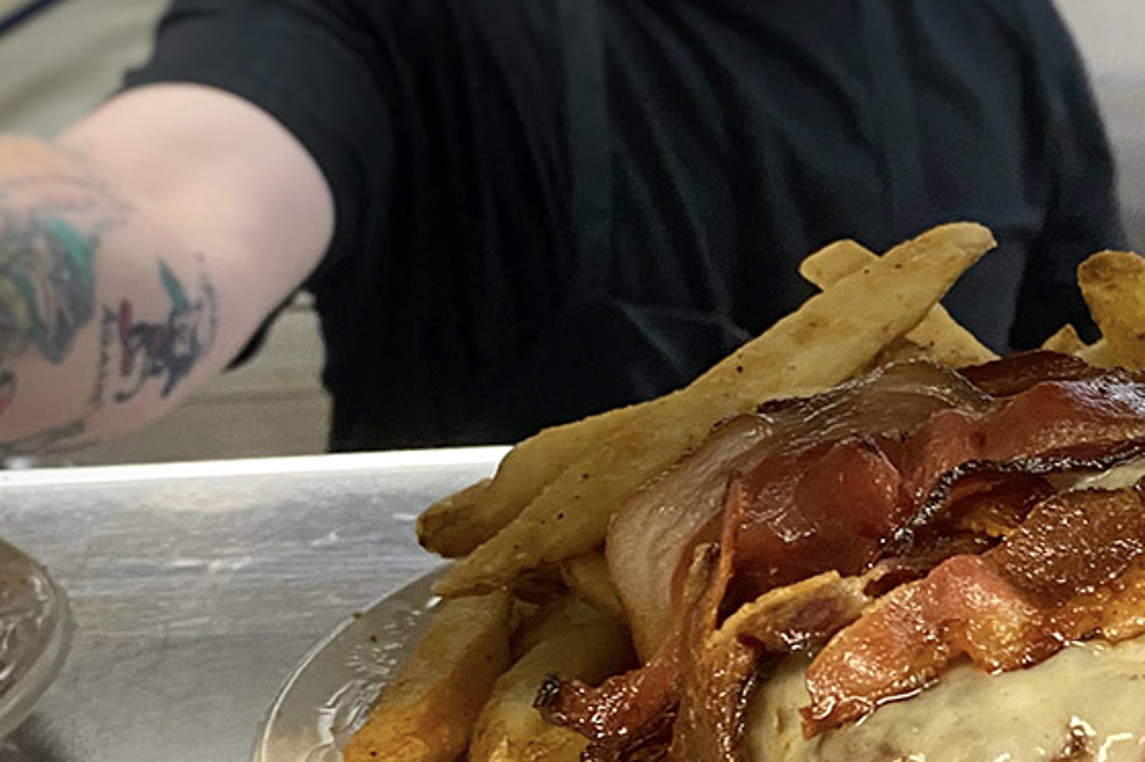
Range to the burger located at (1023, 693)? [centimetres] 36.7 centimetres.
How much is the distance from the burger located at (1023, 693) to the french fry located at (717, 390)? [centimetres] 15.9 centimetres.
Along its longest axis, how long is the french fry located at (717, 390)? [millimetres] 129 millimetres.
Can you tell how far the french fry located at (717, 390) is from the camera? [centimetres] 51.0 centimetres.
